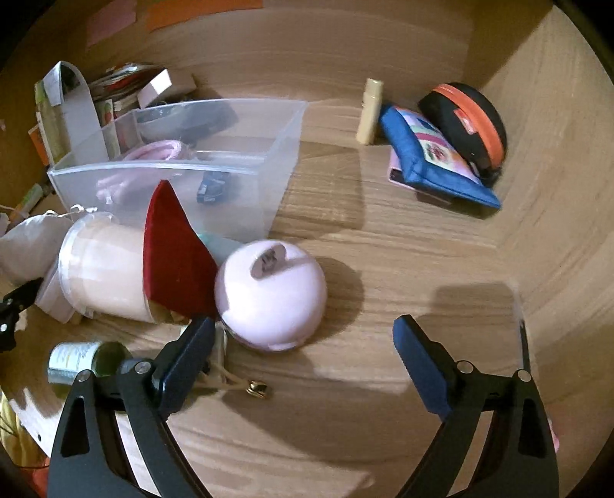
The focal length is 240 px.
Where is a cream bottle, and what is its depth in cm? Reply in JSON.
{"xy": [370, 111], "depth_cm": 27.3}
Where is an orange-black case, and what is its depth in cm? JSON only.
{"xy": [467, 122], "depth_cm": 17.2}
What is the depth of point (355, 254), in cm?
18.0
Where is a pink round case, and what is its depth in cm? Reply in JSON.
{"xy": [270, 295], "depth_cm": 10.9}
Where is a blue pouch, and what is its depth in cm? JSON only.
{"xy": [433, 164], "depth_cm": 18.8}
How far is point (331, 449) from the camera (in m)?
0.09
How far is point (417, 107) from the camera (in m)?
0.29
